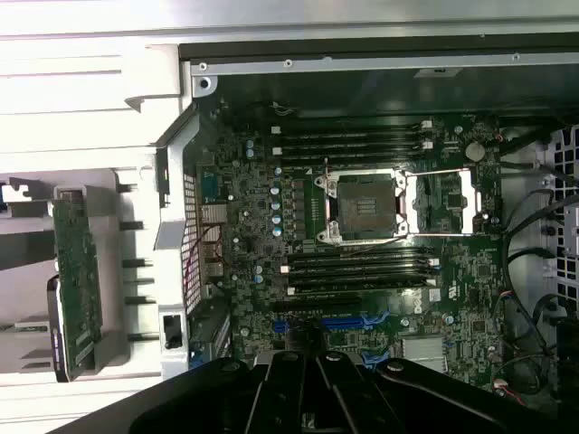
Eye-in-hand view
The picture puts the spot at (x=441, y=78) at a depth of 25.2cm.
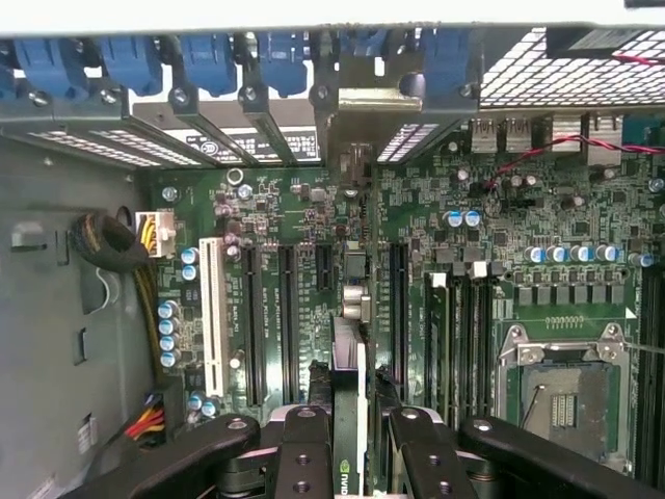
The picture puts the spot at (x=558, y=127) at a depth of 19.4cm.
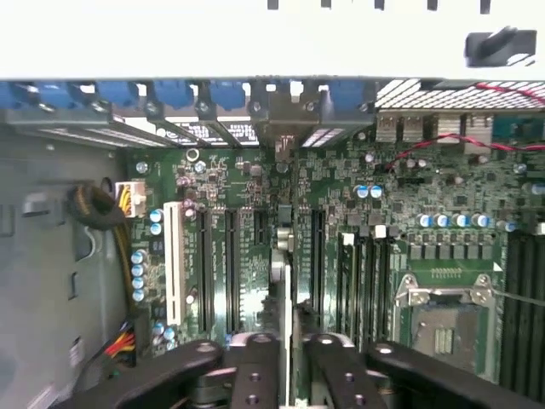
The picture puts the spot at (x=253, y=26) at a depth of 8.6cm.
